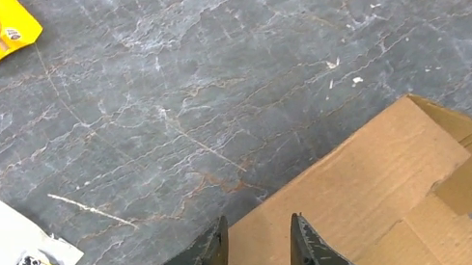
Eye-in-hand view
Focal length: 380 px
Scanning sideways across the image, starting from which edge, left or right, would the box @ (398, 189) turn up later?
Left.
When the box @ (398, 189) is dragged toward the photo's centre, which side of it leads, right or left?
Left.
